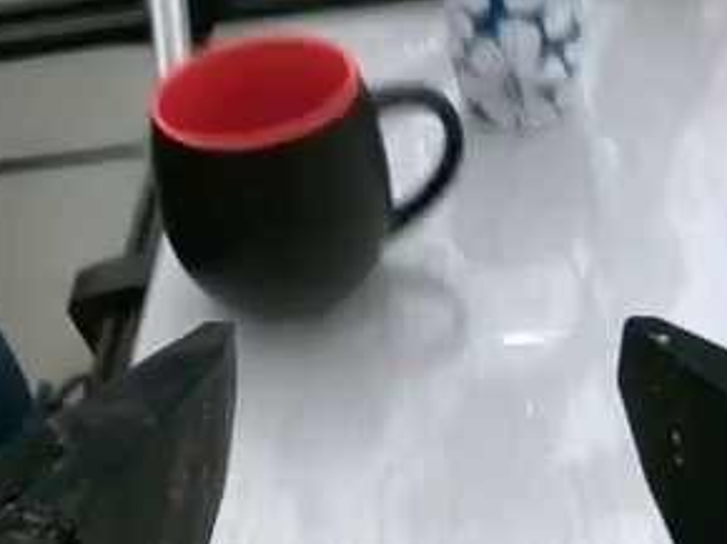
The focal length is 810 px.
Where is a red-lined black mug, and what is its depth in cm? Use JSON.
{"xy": [282, 156], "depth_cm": 30.0}
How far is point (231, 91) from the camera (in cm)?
35.6
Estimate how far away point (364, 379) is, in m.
0.341
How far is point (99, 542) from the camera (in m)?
0.063
